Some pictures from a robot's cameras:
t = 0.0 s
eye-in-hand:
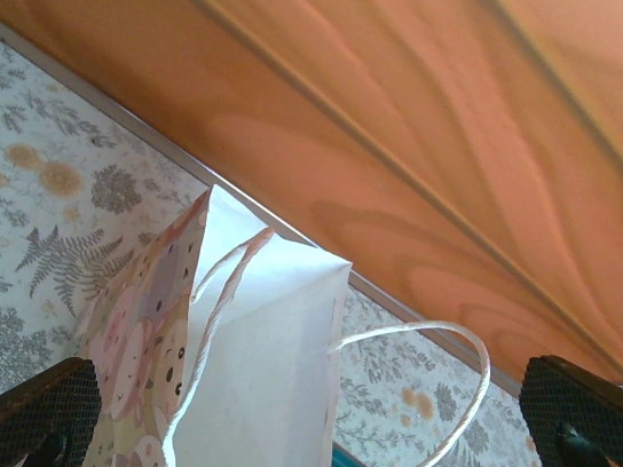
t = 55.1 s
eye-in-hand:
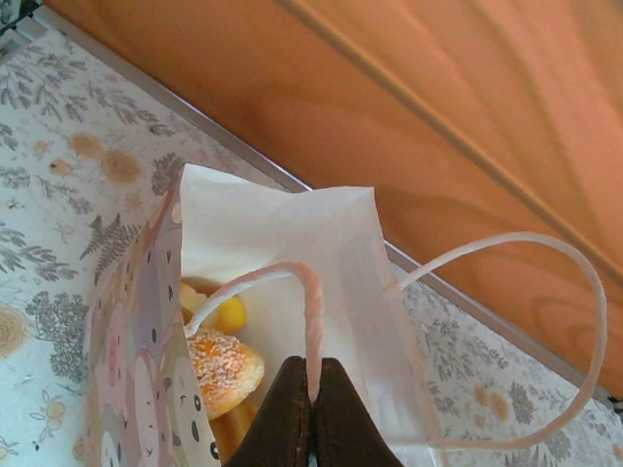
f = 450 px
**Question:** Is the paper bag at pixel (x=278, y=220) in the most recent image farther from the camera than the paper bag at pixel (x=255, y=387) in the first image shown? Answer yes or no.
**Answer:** No

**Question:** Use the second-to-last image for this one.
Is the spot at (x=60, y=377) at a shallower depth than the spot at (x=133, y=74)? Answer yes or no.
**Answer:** Yes

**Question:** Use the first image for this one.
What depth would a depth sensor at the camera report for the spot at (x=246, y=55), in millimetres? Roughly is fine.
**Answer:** 495 mm

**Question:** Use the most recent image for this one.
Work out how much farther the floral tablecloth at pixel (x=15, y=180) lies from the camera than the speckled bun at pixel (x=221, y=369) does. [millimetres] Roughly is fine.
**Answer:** 133 mm

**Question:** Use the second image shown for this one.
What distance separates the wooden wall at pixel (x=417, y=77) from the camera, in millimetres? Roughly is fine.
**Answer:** 485 mm

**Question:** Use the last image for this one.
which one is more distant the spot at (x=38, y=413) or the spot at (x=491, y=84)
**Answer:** The spot at (x=491, y=84)

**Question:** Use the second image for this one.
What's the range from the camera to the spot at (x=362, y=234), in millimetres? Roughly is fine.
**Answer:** 248 mm

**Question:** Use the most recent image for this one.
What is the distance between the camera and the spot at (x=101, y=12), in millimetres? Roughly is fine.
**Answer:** 504 mm

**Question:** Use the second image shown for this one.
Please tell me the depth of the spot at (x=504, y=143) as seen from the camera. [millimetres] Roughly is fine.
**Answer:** 525 mm

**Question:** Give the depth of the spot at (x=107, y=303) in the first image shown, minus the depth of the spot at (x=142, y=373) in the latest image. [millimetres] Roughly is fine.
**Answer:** 143 mm

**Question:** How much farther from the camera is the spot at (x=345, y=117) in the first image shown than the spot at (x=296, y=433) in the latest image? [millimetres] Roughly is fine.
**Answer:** 473 mm

